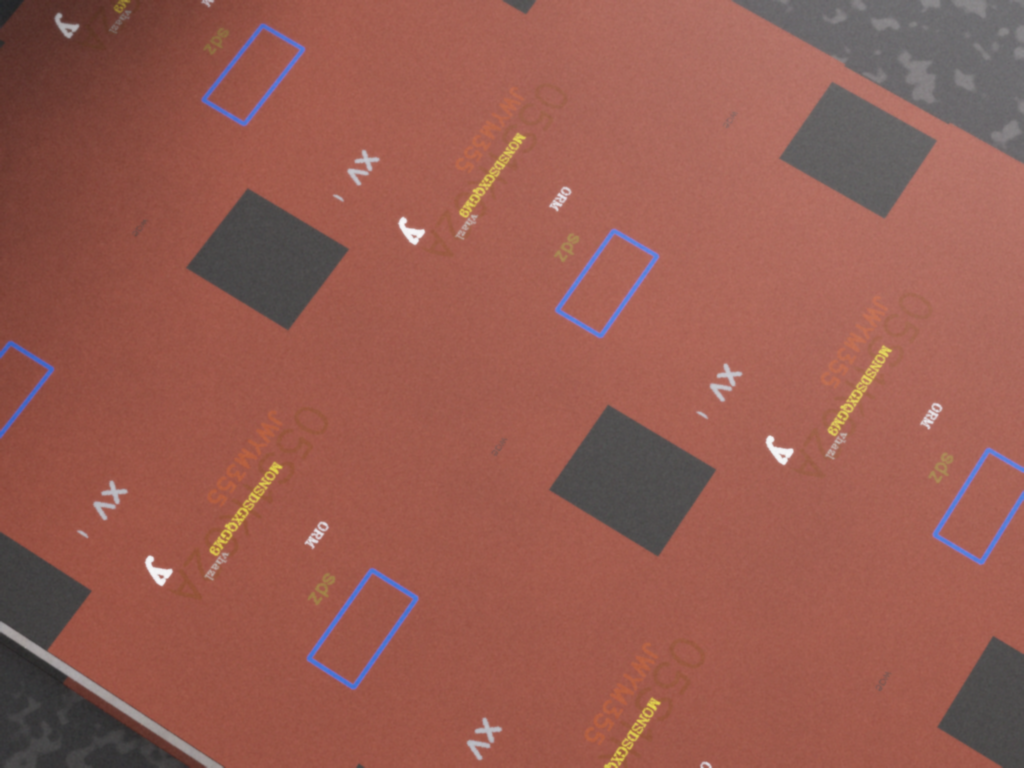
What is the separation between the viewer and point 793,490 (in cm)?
47.1

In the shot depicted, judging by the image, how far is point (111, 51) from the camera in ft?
1.651

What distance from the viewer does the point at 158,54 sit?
0.503 metres

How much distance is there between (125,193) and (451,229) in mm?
58

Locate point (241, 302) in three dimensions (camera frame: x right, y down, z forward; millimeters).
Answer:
(-47, -14, 484)

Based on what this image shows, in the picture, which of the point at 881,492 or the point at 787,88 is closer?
the point at 881,492

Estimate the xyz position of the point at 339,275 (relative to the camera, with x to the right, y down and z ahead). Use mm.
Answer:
(-30, -19, 486)

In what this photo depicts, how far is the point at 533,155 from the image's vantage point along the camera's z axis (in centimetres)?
49.6

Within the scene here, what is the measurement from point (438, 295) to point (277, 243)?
30 mm

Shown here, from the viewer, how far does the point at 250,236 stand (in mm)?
489

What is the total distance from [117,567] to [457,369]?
68 mm

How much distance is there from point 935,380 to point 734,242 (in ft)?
0.141

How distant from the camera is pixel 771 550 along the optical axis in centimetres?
46.7

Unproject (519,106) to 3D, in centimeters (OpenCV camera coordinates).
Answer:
(0.1, -5.0, 49.9)

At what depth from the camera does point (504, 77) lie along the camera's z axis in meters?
0.502

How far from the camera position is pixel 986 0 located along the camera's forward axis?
53.1 cm

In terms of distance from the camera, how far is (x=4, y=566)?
464mm

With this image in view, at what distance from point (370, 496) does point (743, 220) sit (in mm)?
84

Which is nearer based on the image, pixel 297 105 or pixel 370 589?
pixel 370 589

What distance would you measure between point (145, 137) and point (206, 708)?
0.107 metres
